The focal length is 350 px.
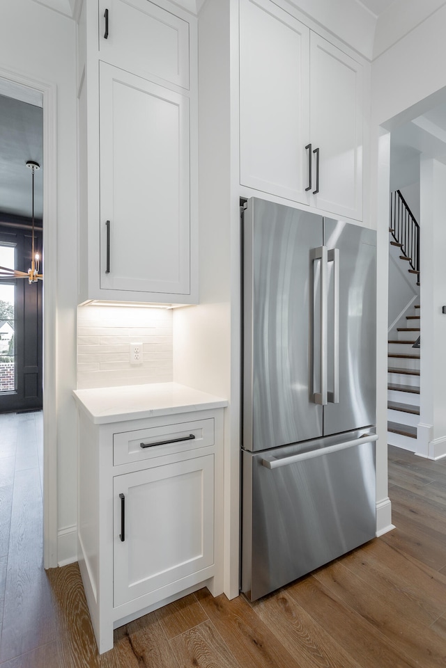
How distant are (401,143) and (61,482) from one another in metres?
3.75

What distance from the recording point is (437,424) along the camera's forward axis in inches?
134

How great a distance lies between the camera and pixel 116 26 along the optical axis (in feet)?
5.22

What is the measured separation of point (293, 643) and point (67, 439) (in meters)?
1.36

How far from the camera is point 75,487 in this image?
74.0 inches

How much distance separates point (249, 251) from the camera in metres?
1.52

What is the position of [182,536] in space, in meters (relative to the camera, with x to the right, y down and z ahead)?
(-0.17, 0.87, 1.50)

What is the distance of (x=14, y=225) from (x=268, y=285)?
205 inches

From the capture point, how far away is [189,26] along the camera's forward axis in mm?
1807

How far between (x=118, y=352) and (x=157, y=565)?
1.05m

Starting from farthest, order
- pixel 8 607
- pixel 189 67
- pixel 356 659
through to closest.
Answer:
pixel 189 67
pixel 8 607
pixel 356 659

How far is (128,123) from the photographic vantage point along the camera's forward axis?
162 cm

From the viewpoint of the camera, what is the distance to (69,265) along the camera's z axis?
1.85m

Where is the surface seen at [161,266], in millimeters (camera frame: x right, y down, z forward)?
(-303, -330, 1722)

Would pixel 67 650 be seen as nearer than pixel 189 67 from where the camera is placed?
Yes

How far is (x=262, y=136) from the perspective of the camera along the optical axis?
1.64m

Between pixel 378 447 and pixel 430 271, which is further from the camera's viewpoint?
pixel 430 271

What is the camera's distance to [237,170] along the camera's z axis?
1.56 meters

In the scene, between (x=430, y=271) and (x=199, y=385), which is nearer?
(x=199, y=385)

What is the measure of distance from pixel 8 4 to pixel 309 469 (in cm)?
266

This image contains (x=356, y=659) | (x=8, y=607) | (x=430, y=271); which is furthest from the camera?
(x=430, y=271)

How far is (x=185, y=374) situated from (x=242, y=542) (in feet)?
2.89

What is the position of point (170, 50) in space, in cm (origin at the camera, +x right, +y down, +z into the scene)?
(-26, -141, 174)
